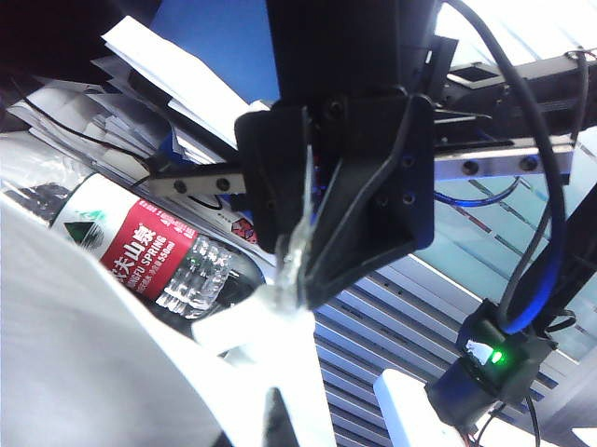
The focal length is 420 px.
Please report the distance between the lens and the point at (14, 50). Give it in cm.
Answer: 42 cm
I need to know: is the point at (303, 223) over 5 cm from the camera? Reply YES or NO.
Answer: YES
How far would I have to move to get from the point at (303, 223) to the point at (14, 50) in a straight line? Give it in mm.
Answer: 461 mm
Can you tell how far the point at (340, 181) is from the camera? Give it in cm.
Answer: 13 cm
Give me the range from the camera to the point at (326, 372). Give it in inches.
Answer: 40 in
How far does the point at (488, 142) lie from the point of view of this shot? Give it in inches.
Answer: 7 in
